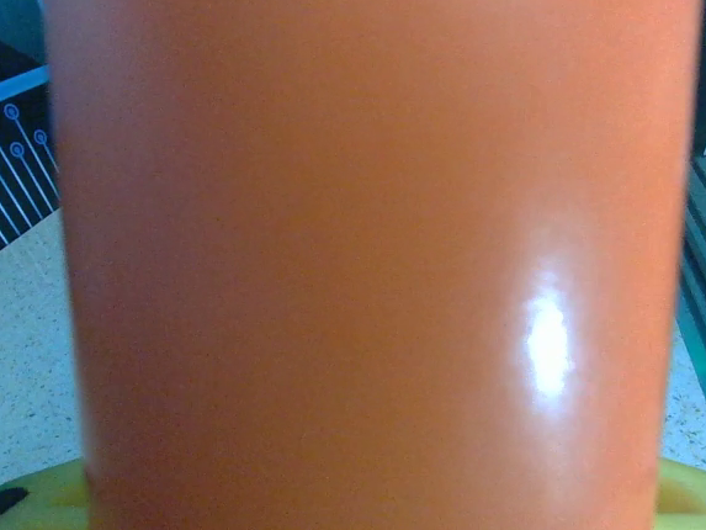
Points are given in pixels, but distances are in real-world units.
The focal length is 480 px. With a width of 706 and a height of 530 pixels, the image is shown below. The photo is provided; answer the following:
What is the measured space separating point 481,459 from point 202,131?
3.8 centimetres

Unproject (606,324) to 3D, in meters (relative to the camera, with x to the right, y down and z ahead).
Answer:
(0.024, 0.006, 0.044)

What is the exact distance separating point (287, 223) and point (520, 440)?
2.8 centimetres

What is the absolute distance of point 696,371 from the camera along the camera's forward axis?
35.2 cm

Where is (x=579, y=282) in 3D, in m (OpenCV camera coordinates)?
(0.021, 0.002, 0.043)

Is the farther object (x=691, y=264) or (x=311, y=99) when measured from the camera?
(x=691, y=264)

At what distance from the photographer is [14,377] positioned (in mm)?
402

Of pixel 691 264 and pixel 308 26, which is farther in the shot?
pixel 691 264

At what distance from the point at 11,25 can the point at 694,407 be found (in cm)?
76.5

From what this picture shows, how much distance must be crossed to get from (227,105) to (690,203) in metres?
0.61

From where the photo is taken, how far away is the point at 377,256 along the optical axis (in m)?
0.04

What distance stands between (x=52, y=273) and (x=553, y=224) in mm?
585

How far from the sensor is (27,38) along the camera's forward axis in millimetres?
581

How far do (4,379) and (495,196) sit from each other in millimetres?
480

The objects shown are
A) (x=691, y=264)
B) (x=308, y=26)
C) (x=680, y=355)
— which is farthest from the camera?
(x=691, y=264)

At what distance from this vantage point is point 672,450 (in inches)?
11.54

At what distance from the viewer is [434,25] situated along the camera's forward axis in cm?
4.0

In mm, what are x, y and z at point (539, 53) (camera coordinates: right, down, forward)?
(16, -18, 41)

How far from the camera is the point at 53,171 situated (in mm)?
626

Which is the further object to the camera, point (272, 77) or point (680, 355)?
point (680, 355)

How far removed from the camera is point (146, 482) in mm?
47

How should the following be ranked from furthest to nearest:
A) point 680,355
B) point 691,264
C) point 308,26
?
point 691,264
point 680,355
point 308,26

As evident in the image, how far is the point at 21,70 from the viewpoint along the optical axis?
576mm
